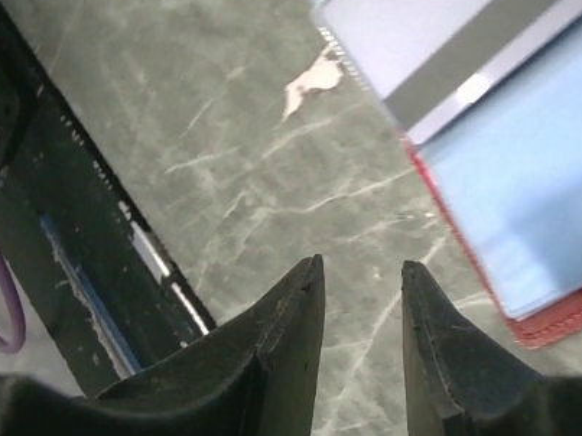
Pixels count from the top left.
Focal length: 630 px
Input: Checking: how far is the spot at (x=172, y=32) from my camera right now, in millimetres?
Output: 286
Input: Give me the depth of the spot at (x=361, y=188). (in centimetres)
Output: 23
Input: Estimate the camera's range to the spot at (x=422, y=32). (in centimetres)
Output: 18
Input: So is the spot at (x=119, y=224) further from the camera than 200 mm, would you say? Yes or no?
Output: yes
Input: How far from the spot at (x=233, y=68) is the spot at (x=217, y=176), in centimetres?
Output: 5
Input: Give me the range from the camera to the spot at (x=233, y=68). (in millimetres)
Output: 263
